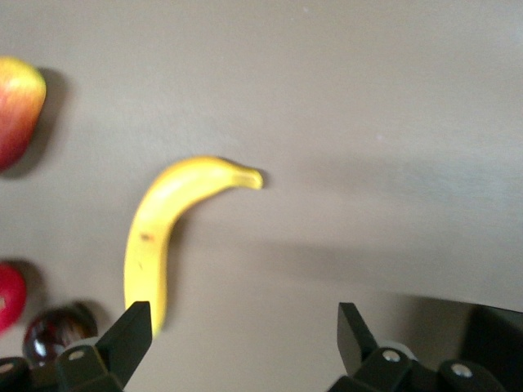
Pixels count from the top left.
In the photo, does the banana sit to the right or to the left of the fingertips? left
Which way in the frame, right or left, does the dark round fruit at (57, 331) need to be nudged to align with the gripper? right
is the red round fruit at (6, 294) too far away for the fingertips if they can only reach 20 cm? Yep
Toward the banana, does the dark round fruit at (57, 331) need to move up or down in the image? up
